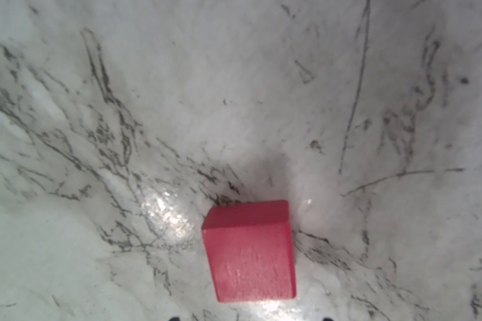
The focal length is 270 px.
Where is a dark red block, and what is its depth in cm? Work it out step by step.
Pixel: (246, 232)
Endpoints: (244, 204), (252, 300)
Size in pixels = √((252 − 244)² + (300 − 204)²) = 96 px
True size ≈ 3.3 cm
Depth = focal length × true size ÷ size in pixels = 270 × 3.3 ÷ 96 = 9.3 cm
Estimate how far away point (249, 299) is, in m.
0.099
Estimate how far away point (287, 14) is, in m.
0.078
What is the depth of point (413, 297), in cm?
11.0
